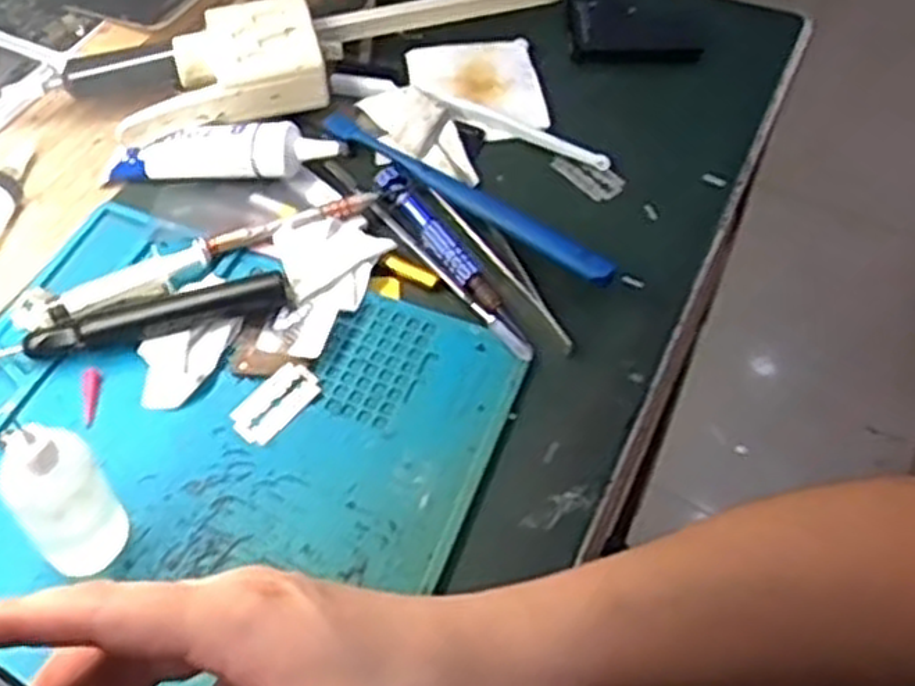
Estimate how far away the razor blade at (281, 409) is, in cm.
44.5
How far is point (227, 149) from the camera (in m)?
0.518
